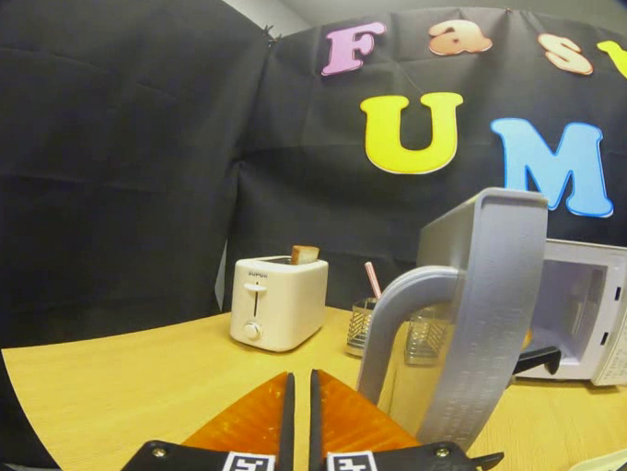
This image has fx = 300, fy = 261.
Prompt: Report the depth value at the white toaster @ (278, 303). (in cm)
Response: 46.1 centimeters or so.

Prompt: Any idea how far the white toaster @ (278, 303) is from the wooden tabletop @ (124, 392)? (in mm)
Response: Straight line: 278 millimeters.

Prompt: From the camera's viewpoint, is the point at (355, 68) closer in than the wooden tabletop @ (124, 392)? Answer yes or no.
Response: no

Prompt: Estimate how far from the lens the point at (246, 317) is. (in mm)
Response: That's 470 millimeters.

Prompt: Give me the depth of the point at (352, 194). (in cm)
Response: I'd estimate 86.9 centimeters.

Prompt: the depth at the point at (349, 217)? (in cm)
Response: I'd estimate 86.5 centimeters.

